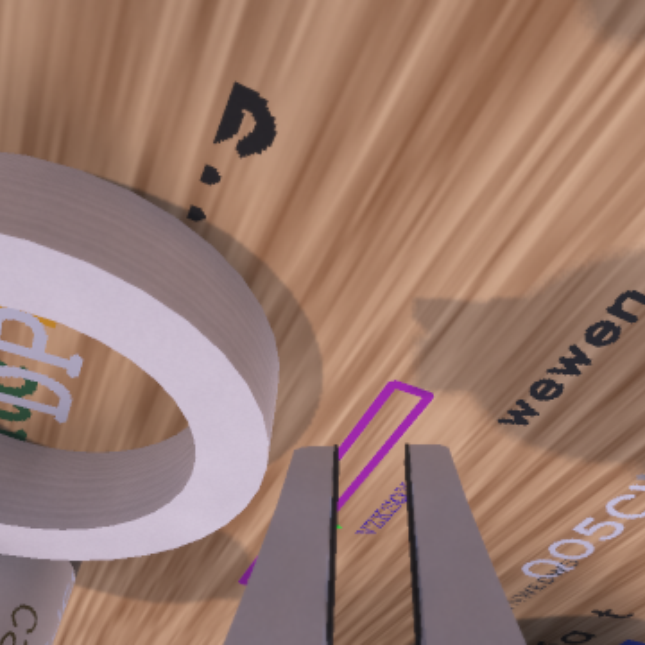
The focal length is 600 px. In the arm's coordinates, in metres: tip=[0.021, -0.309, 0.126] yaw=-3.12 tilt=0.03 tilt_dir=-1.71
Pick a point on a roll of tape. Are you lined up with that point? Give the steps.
Roll of tape: at (60, 273)
Where the gripper would land: (368, 274)
Offset right in the image ≈ -0.052 m
Offset up in the image ≈ 0.019 m
Image right, in the arm's axes = (cos(yaw), sin(yaw)) = (cos(-3.12), sin(-3.12)) = (-1.000, -0.022)
Image up, in the arm's axes = (-sin(yaw), cos(yaw)) = (0.022, -1.000)
Move = offset right × image right + offset up × image up = -0.052 × (-1.000, -0.022) + 0.019 × (0.022, -1.000) = (0.052, -0.018) m
New position = tip + move = (0.021, -0.309) + (0.052, -0.018) = (0.073, -0.327) m
Length of the move = √(0.052² + (-0.018)²) = 0.055 m
Lined up (within 0.02 m)? 0.055 ≥ 0.02, so no
